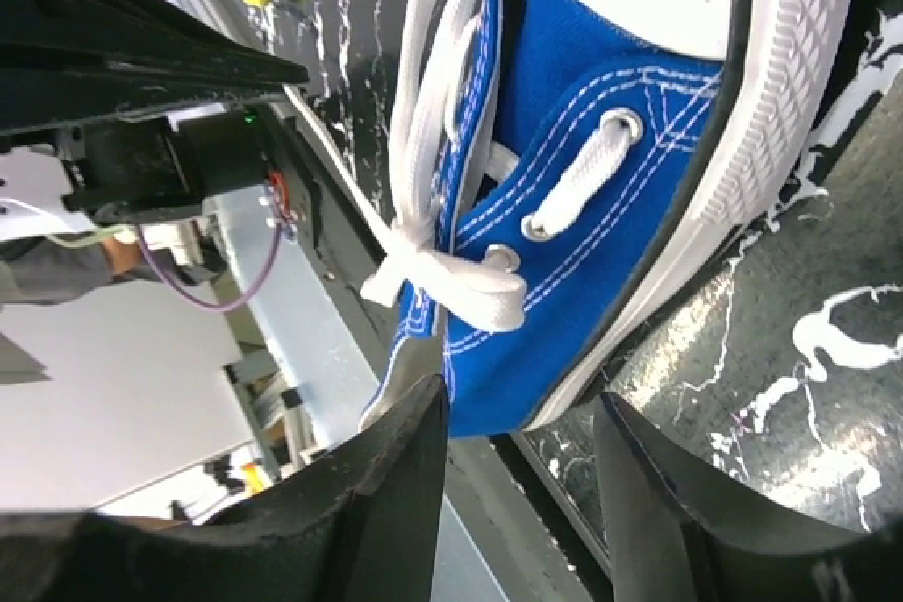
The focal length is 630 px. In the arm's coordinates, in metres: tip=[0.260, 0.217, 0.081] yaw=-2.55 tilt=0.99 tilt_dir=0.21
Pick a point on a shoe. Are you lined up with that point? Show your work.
Shoe: at (607, 112)
Spot straight below the gripper: (721, 307)
Error right in the picture: about -0.006 m
Error up in the picture: about 0.061 m
Picture right, in the arm's axes = (cos(yaw), sin(yaw)) = (cos(-2.55), sin(-2.55)) = (-0.830, -0.558)
Picture up, in the arm's axes = (-sin(yaw), cos(yaw)) = (0.558, -0.830)
Move = error right * picture right + error up * picture up = -0.006 * (-0.830, -0.558) + 0.061 * (0.558, -0.830) = (0.039, -0.047) m
New position = tip + move = (0.260, 0.217) + (0.039, -0.047) = (0.299, 0.170) m
Distance to move = sqrt(0.039^2 + (-0.047)^2) = 0.061 m
Lined up (within 0.02 m)? 0.061 >= 0.02, so no
